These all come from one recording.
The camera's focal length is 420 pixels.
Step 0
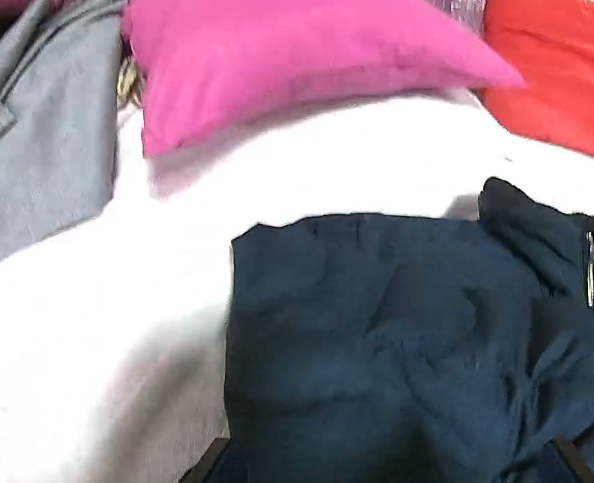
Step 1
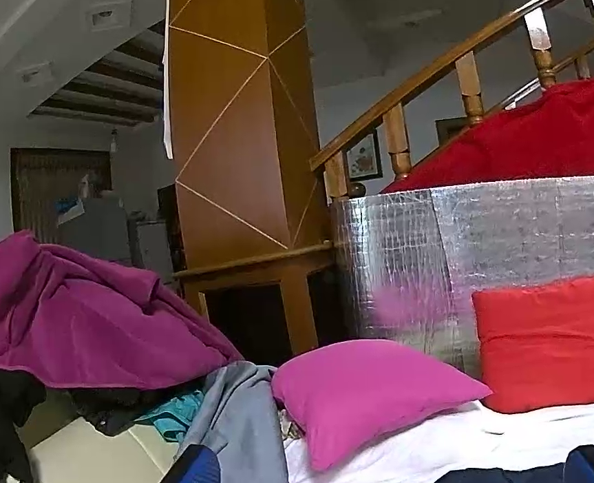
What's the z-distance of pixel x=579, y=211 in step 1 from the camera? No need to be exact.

Pixel x=579, y=211 in step 1 sits about 99 centimetres away.

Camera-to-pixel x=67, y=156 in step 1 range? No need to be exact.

I'd estimate 423 centimetres.

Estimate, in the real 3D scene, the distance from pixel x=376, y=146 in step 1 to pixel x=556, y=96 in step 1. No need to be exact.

~356 centimetres

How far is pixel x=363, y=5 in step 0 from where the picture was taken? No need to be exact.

Maybe 37 centimetres.

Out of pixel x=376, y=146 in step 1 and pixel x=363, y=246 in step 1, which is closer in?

Should be pixel x=363, y=246 in step 1.

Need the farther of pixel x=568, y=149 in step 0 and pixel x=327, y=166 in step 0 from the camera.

pixel x=568, y=149 in step 0

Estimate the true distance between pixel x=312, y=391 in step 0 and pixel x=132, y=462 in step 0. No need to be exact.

Close to 11 centimetres.

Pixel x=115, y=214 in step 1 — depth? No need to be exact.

About 416 centimetres.

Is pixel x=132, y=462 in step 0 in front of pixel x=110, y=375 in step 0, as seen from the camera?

yes

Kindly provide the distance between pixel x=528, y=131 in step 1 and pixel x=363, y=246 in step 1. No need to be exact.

Around 60 centimetres, point to point.

